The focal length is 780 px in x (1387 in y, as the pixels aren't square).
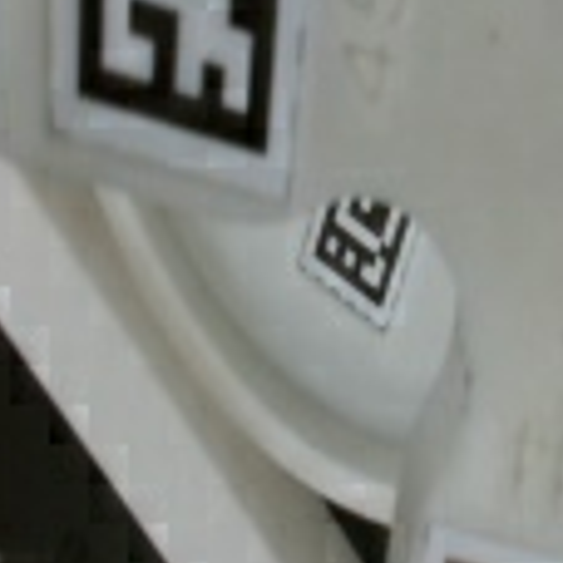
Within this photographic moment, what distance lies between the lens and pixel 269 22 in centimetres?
8.1

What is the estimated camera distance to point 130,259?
196 millimetres

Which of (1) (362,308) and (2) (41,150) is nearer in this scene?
(2) (41,150)

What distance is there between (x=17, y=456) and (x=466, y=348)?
0.183 m

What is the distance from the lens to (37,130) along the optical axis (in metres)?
0.087

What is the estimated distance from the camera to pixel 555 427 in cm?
9.0

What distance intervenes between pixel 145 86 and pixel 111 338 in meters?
0.111

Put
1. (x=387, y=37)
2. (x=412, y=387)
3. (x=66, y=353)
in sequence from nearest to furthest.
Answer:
1. (x=387, y=37)
2. (x=66, y=353)
3. (x=412, y=387)

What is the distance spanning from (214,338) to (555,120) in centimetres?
13.3

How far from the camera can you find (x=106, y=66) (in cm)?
8.5

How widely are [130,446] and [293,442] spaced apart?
0.040 metres

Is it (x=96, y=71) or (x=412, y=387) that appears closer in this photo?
(x=96, y=71)

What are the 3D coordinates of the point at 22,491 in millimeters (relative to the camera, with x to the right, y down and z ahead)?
(-76, 34, 245)

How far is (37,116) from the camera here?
0.087 m

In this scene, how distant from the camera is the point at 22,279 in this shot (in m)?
0.189

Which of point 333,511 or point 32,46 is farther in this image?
point 333,511

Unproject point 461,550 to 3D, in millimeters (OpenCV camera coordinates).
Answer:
(22, 19, 96)

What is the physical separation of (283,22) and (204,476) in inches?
4.99

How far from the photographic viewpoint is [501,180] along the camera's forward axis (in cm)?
8.2

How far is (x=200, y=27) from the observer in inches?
3.24

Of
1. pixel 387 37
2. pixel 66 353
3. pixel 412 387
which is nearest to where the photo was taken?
pixel 387 37

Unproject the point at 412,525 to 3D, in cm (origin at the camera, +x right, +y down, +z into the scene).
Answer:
(1.6, 1.7, 9.8)
